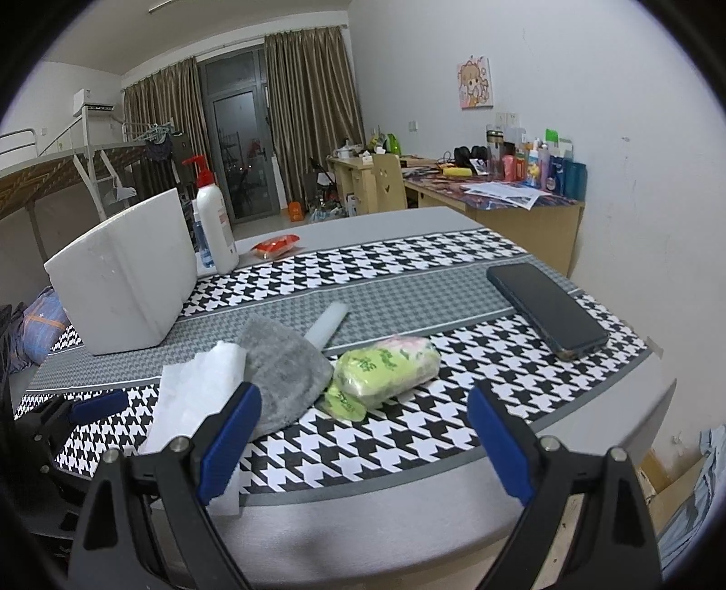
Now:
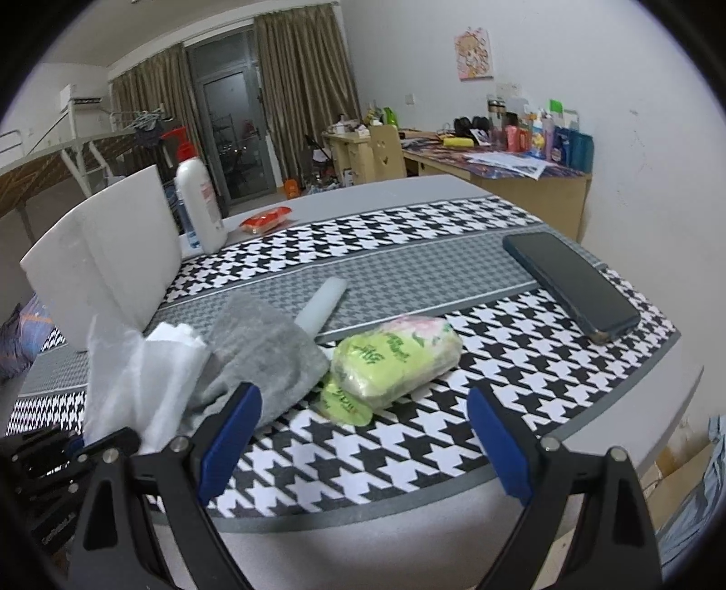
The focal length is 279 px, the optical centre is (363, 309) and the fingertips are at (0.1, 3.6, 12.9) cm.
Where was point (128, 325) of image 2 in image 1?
[151, 334]
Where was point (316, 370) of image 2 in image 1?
[325, 375]
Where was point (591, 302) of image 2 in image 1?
[560, 325]
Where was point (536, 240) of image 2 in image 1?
[516, 271]
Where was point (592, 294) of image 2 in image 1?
[562, 318]
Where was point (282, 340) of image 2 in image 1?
[296, 354]
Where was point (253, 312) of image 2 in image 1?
[270, 332]
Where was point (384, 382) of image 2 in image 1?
[376, 385]
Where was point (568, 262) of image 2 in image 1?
[544, 290]
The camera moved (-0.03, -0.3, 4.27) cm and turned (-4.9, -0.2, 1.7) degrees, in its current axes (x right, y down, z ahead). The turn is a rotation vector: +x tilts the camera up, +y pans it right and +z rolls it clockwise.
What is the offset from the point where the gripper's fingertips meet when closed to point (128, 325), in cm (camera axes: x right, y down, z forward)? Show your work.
In image 1: (151, 334)
Lens distortion: too large to triangulate
Estimated depth ≈ 21.7 cm
Right of the camera ≈ -24.9 cm
Down from the camera ≈ 1.7 cm
From the fingertips = (right, down, depth) − fingertips = (-24.9, 1.7, 21.7) − (0.1, 3.6, 12.9) = (-25.0, -1.9, 8.8) cm
If I closed now, would that point be between the fingertips? no
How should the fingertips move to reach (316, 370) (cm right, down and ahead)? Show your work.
In image 1: (325, 375)
Lens distortion: too large to triangulate
Estimated depth ≈ 16.6 cm
Right of the camera = (x − centre x) × depth ÷ focal length = (316 − 363) × 16.6 ÷ 279 = -2.8 cm
Down from the camera = (y − centre y) × depth ÷ focal length = (370 − 309) × 16.6 ÷ 279 = 3.6 cm
From the fingertips = (right, down, depth) − fingertips = (-2.8, 3.6, 16.6) − (0.1, 3.6, 12.9) = (-2.9, 0.0, 3.7) cm
If I closed now, would that point be between the fingertips? no
